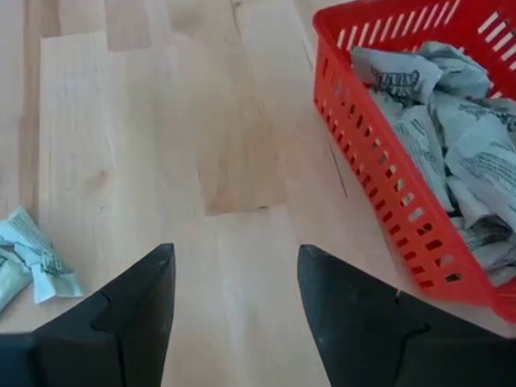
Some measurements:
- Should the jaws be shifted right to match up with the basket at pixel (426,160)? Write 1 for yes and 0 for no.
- 1
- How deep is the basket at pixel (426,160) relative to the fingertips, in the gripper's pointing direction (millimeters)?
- About 64 mm
